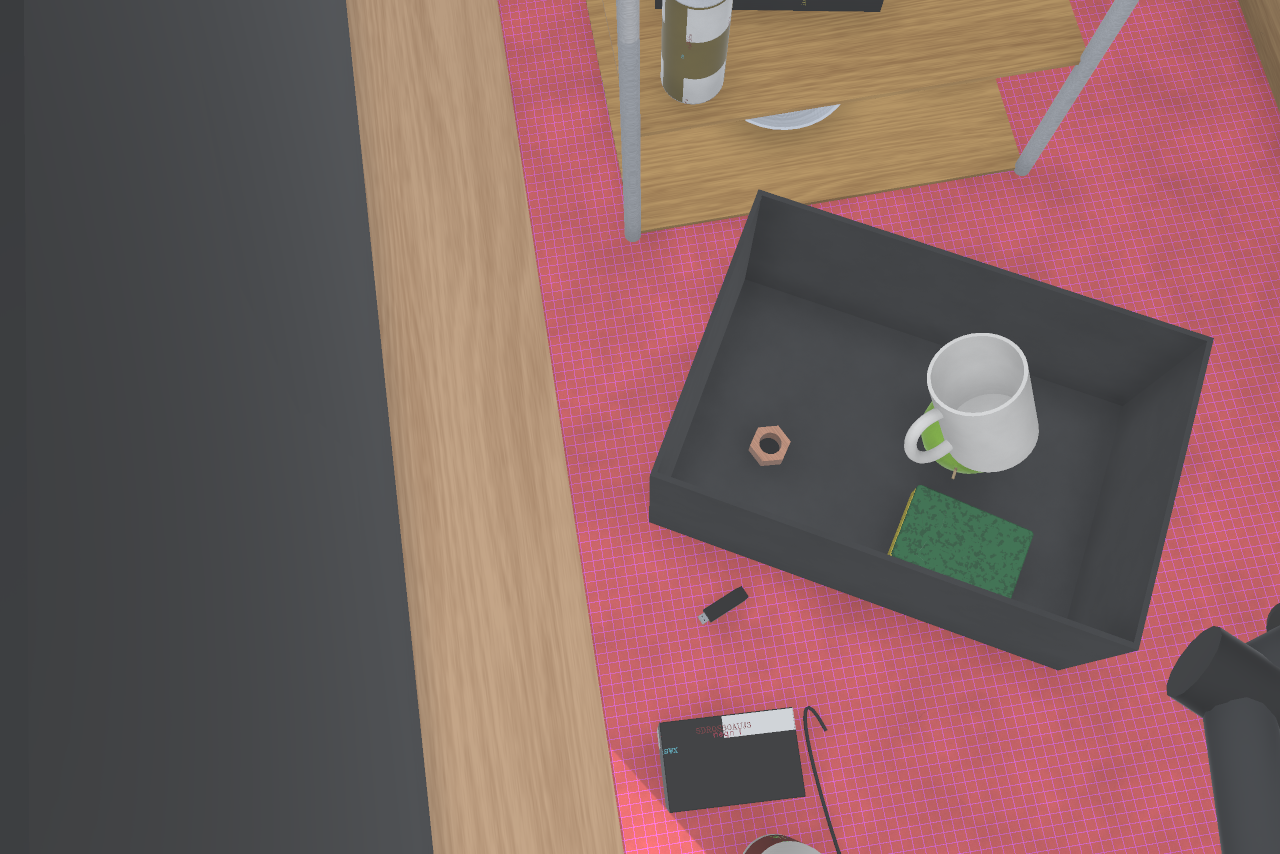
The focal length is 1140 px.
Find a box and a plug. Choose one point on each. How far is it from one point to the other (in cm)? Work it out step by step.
Box: pixel (730, 760), depth ≈ 82.2 cm
Plug: pixel (723, 605), depth ≈ 100.6 cm
Offset across the image ≈ 8.3 cm
Depth offset = 100.6 − 82.2 = 18.4 cm
Straight-line distance = √(offset across the image² + depth offset²) = √(8.3² + 18.4²) = 20.2 cm
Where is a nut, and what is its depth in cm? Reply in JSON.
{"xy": [774, 435], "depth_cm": 104.5}
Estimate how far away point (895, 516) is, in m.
1.034
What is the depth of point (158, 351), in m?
0.829
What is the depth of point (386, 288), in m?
1.801
